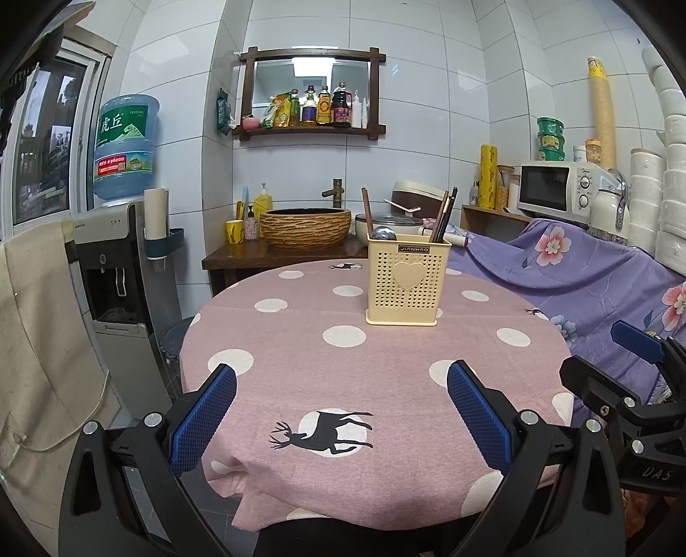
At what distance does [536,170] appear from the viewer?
867 millimetres

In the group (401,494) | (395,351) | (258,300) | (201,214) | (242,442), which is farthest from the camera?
(201,214)

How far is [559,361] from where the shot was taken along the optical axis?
13.04 inches

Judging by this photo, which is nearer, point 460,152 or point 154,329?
point 154,329

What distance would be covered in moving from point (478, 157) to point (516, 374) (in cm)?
146.8

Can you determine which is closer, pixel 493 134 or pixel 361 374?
pixel 361 374

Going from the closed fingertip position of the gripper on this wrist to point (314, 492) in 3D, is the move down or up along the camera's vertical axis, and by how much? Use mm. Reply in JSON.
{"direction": "down", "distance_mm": 148}

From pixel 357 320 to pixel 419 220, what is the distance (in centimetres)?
71.0

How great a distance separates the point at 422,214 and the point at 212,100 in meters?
1.07

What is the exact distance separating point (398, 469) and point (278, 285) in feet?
1.74

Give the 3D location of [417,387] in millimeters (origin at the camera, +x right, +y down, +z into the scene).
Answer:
(98, 129, 317)

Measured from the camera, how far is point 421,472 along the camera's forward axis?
19.7 centimetres

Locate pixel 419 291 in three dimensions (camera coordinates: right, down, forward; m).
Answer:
(0.135, 0.006, 0.448)

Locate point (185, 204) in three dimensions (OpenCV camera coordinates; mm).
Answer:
(-618, -332, 867)

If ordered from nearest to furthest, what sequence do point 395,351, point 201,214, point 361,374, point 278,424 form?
point 278,424
point 361,374
point 395,351
point 201,214

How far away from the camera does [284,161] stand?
4.013ft

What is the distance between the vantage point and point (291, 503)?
0.598 feet

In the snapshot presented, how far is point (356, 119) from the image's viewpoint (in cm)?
110.7

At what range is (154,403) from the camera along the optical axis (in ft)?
2.73

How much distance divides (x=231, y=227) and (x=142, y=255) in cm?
49.3

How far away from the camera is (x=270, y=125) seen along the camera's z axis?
1063 millimetres

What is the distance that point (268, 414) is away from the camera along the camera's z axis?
268 mm

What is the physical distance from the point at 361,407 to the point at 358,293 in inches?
13.92

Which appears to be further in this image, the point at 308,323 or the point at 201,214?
the point at 201,214

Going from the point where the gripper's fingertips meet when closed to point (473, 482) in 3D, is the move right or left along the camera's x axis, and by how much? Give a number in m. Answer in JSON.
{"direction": "right", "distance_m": 0.125}

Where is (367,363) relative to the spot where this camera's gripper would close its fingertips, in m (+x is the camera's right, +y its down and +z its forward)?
(0.036, 0.073, 0.239)

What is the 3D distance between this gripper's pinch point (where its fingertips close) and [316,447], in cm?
16.2
